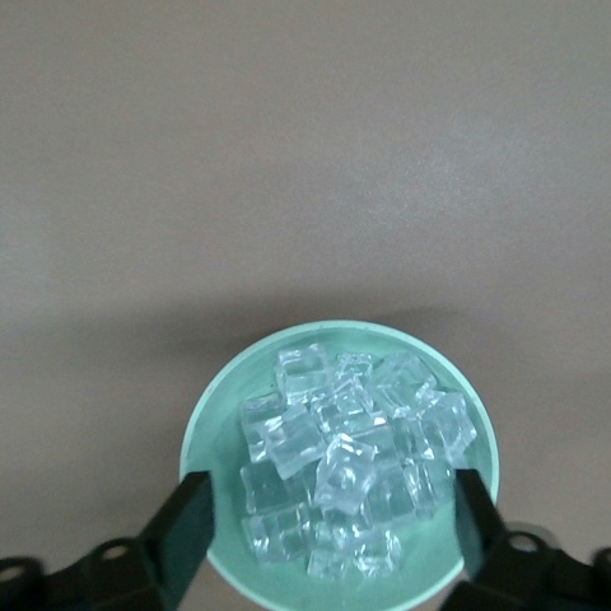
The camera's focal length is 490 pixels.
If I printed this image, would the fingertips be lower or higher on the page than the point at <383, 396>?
Lower
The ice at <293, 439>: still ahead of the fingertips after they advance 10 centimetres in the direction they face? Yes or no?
No
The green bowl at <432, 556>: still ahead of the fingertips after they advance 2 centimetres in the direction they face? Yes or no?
Yes
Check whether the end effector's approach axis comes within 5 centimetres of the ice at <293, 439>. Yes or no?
Yes
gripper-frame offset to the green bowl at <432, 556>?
Right: 4.1 centimetres, down: 5.9 centimetres, forward: 5.0 centimetres
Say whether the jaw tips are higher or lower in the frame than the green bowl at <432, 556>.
Higher
